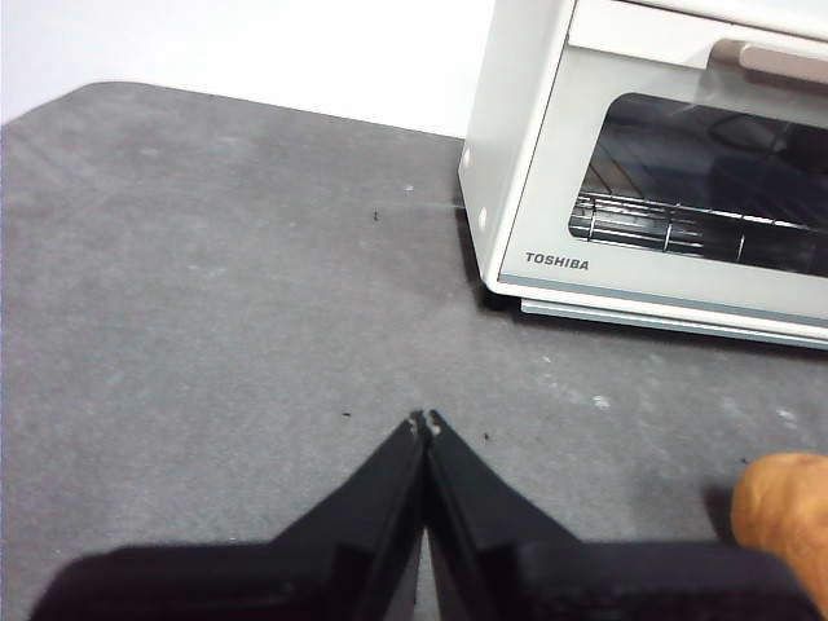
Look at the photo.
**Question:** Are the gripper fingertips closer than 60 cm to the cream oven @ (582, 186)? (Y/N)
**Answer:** Y

